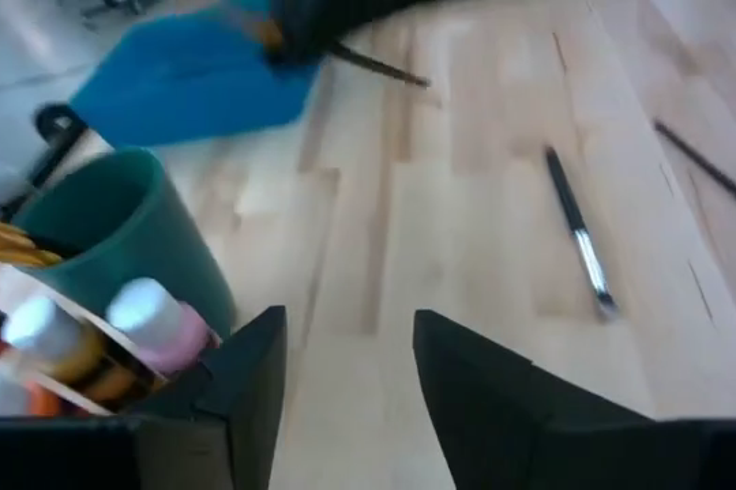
If the photo is rotated 180 degrees, on which side of the green cup does the silver ferrule appear, left or right? -> Left.
Between the green cup and the silver ferrule, which has the larger pixel column number, counting from the image's left edge: the green cup or the silver ferrule? -> The silver ferrule.
